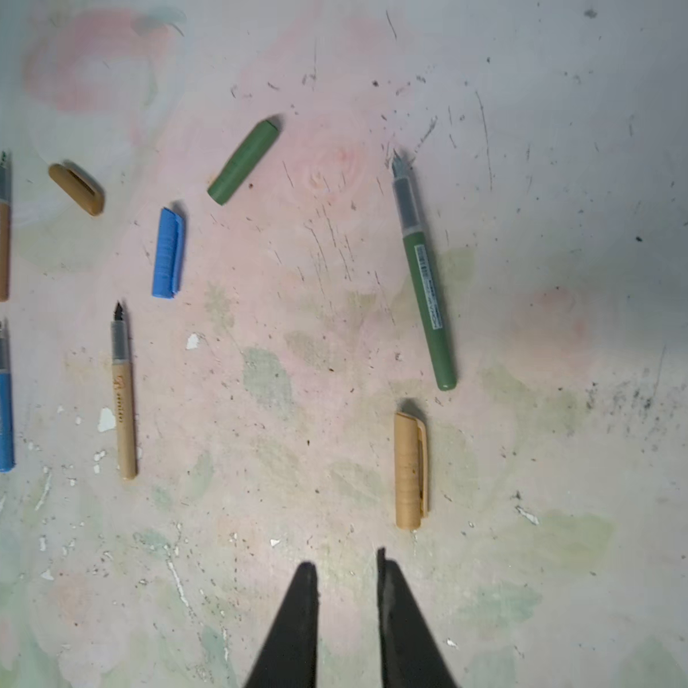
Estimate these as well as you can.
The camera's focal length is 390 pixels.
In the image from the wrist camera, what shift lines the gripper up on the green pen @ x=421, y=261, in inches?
1.8 in to the right, then 1.5 in up.
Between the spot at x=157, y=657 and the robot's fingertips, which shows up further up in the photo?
The robot's fingertips.
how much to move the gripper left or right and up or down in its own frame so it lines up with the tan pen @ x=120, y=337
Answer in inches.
6.3 in to the left, then 1.1 in down.
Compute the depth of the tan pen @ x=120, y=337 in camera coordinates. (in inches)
11.3 in.
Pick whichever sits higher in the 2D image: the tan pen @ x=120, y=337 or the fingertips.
The tan pen @ x=120, y=337.
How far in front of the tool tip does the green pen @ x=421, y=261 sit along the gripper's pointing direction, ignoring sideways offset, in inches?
5.6 in.
